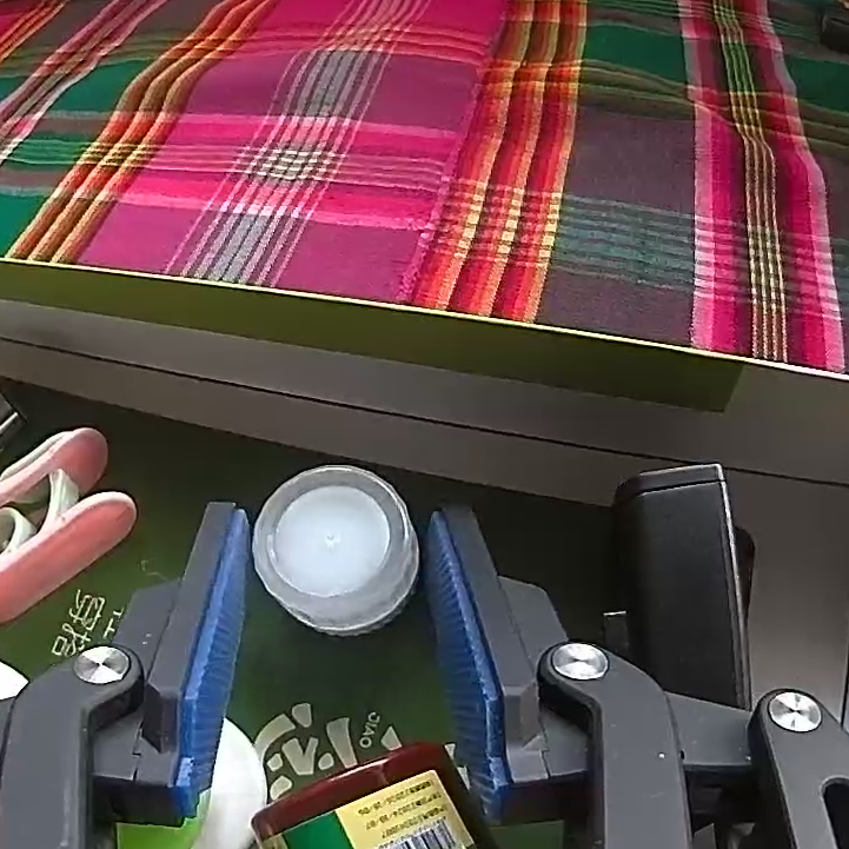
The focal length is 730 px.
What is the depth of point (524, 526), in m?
0.129
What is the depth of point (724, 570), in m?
0.090
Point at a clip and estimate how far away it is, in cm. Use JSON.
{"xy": [19, 549], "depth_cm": 12.8}
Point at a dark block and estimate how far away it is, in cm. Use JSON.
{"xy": [676, 577], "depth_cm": 9.2}
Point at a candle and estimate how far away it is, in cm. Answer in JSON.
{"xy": [333, 549], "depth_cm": 11.6}
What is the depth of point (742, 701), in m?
0.080
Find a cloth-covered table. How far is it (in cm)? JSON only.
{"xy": [337, 107], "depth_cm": 22.2}
